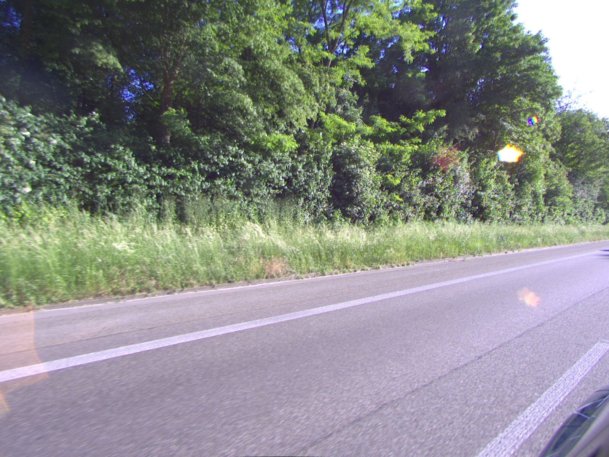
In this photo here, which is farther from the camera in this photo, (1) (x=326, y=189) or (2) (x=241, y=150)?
(1) (x=326, y=189)

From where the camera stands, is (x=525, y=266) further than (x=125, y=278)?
Yes

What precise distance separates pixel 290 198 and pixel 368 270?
540 cm

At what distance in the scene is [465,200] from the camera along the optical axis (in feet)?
88.7

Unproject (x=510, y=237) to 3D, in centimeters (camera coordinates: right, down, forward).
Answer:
(1126, 47, 2141)

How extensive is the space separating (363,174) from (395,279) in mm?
9150

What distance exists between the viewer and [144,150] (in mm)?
12388

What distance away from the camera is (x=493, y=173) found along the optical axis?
29.1 meters

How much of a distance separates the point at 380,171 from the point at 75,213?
49.3 ft

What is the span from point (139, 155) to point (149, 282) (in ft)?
19.8

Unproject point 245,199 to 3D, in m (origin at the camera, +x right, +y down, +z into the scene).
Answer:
(-2.24, -1.04, 14.08)

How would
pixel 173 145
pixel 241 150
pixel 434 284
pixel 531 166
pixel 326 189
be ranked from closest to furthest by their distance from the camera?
pixel 434 284 < pixel 173 145 < pixel 241 150 < pixel 326 189 < pixel 531 166

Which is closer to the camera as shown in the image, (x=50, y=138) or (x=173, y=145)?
(x=50, y=138)

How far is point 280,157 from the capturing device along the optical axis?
1599 centimetres

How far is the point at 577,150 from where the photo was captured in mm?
52938

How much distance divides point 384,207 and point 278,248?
37.0 ft

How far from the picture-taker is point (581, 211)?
1847 inches

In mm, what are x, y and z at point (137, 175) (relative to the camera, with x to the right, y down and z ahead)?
(-5382, -1639, 11890)

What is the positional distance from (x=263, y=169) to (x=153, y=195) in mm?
4292

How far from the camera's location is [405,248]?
14277 mm

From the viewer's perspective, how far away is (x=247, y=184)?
14395 millimetres

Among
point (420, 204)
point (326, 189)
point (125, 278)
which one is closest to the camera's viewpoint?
point (125, 278)

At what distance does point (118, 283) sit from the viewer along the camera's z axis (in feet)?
23.9
